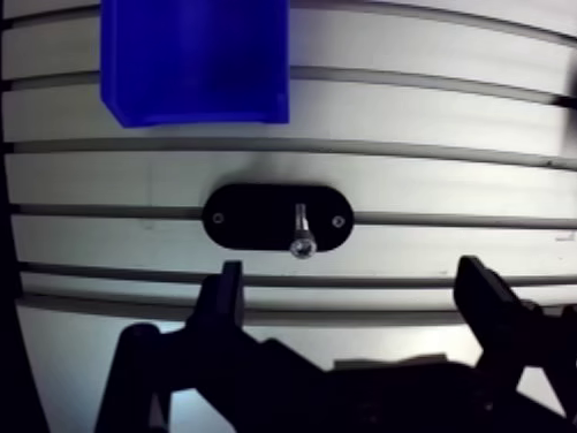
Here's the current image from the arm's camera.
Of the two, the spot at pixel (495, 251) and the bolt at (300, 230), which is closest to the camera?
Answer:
The bolt at (300, 230)
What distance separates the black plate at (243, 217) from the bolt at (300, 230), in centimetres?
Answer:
4.6 centimetres
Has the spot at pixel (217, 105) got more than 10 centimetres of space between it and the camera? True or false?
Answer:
True
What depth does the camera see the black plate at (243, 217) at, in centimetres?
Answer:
29.6 centimetres
